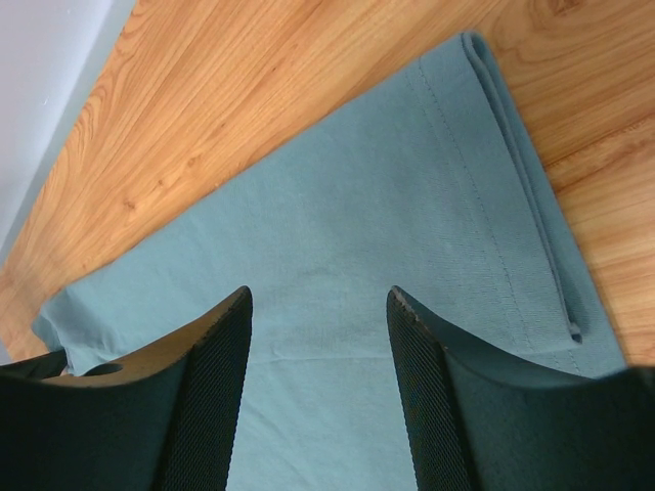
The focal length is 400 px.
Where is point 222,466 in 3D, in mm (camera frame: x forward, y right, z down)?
(105, -27, 60)

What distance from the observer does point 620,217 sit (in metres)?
0.14

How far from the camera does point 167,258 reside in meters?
0.31

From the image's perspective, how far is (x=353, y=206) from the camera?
0.20 metres

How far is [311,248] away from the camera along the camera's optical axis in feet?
0.72

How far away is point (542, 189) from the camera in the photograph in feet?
0.48

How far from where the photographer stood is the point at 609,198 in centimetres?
13.6

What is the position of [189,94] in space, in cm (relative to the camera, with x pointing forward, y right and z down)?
(24.4, -8.2, -9.2)

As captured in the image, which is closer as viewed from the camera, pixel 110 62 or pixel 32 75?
pixel 110 62

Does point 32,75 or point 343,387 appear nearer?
point 343,387

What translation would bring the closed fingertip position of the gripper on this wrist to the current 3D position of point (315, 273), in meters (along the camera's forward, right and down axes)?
(0.074, -0.003, -0.004)

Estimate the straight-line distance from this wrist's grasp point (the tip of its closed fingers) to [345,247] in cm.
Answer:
6.2

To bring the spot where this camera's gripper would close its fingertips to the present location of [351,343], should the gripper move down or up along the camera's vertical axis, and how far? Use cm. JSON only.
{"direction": "down", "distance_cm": 3.6}

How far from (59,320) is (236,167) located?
407mm

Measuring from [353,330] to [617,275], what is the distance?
0.12m

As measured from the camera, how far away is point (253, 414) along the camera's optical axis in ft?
1.02

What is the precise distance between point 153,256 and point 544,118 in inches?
11.22

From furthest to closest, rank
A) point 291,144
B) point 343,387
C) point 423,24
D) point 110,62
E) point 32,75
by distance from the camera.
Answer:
point 32,75
point 110,62
point 343,387
point 291,144
point 423,24

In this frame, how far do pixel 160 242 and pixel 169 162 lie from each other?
0.07 meters

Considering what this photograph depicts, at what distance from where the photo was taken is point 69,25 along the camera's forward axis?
281mm

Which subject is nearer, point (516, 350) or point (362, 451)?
point (516, 350)

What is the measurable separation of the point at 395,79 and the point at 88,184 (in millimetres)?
313

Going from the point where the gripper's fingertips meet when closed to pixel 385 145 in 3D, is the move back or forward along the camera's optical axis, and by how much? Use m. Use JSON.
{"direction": "forward", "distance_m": 0.027}

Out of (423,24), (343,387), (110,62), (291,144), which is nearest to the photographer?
(423,24)

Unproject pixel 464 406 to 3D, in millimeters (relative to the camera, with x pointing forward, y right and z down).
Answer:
(71, 25, 29)

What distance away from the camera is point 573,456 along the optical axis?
46 mm

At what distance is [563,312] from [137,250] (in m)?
0.30
